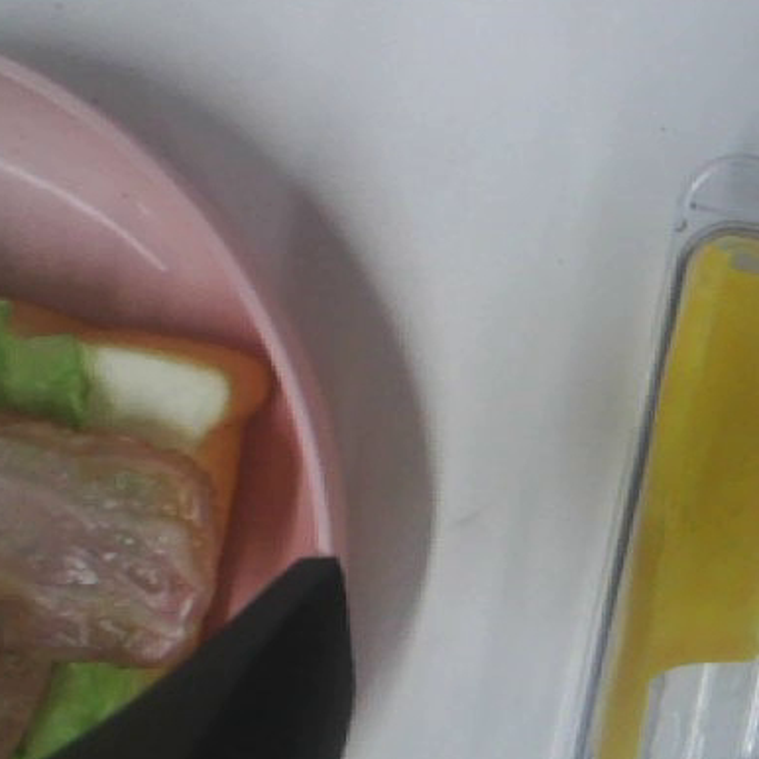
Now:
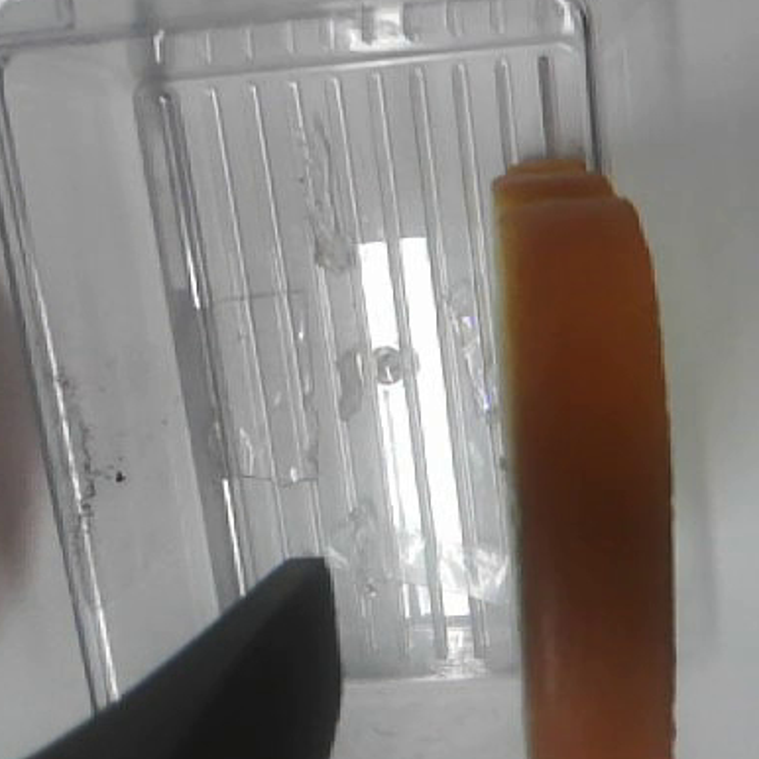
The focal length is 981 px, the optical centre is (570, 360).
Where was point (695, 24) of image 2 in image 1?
out of view
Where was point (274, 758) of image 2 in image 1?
on the gripper
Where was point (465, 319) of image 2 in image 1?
out of view
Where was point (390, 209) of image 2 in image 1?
out of view
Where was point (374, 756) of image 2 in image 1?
out of view
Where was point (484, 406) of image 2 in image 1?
out of view
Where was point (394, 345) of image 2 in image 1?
out of view
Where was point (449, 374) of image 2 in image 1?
out of view
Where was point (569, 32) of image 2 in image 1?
out of view
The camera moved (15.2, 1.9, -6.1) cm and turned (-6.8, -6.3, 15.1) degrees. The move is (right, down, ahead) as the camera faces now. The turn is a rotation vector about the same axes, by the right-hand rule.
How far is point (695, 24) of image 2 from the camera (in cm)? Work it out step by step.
Same point in image 1: out of view, so can't triangulate
Depth by eye ≈ 23.9 cm
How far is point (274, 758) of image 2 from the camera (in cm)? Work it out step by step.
Same point in image 1: it moves with the camera, so can't triangulate
Depth by eye ≈ 9.8 cm
